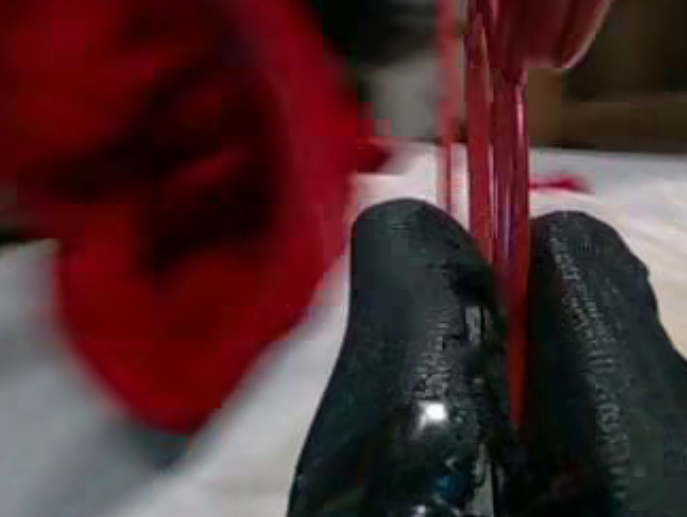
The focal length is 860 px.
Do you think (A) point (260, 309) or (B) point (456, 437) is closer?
(B) point (456, 437)

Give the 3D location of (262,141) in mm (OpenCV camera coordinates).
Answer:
(-30, -44, 330)

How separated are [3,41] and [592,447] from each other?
0.921ft

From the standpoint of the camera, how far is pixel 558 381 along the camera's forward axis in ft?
0.229

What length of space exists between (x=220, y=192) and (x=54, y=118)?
0.213ft

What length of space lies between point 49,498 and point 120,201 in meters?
0.146

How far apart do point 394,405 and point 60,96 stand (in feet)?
0.898

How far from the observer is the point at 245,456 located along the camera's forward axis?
286mm

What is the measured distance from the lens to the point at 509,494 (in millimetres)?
64

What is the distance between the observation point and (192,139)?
13.01 inches

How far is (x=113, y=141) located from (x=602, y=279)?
0.887ft

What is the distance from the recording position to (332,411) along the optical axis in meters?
0.068

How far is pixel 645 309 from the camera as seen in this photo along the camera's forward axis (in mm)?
76

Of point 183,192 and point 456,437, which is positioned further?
point 183,192

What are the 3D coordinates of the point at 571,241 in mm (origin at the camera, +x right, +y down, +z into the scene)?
(22, -2, 82)

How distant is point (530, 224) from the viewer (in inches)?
3.48

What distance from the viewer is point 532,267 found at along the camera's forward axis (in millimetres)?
84

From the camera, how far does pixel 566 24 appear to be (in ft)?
0.226

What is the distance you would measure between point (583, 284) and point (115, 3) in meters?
0.270

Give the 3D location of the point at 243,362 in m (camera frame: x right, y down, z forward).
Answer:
(-0.035, 0.037, 0.326)
